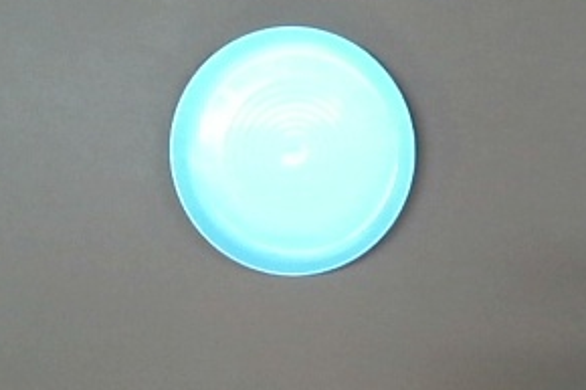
Does a 100 mm opening suffice to grasp the blue plate across its width? no
What's the camera's distance to the blue plate (mm)? Just the number. 595
